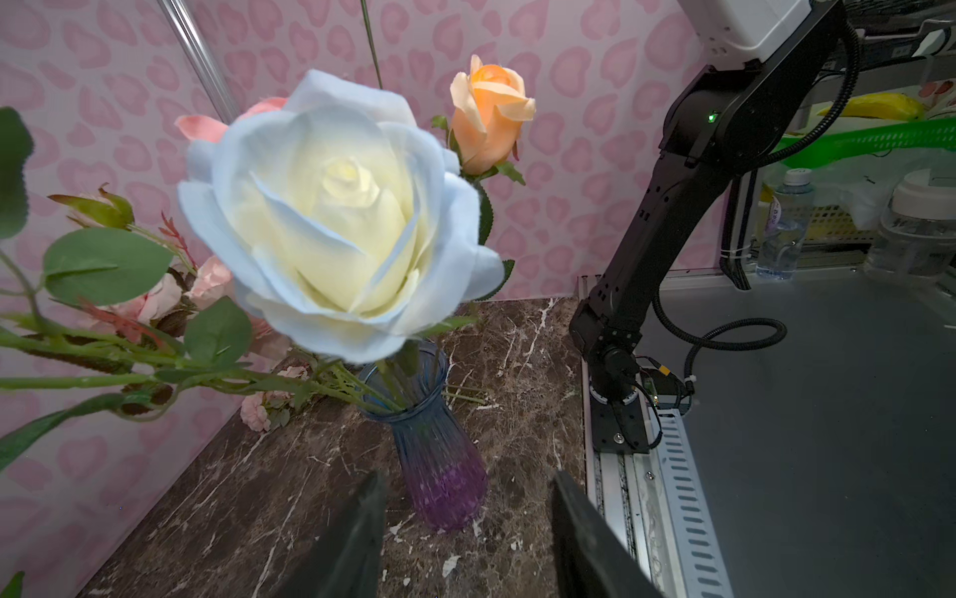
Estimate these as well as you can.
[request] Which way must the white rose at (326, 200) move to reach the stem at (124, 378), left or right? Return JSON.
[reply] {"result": "left"}
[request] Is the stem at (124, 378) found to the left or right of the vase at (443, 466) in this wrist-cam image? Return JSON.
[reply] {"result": "left"}
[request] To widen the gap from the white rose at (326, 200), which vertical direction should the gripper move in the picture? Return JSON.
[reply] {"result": "down"}
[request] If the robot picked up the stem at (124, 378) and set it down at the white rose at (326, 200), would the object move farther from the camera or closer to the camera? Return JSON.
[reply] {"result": "closer"}
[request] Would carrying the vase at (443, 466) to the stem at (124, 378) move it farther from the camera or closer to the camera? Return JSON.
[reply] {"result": "closer"}
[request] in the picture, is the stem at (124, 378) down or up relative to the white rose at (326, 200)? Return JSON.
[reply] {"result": "down"}
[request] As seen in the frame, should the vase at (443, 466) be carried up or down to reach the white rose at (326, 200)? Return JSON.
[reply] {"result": "up"}
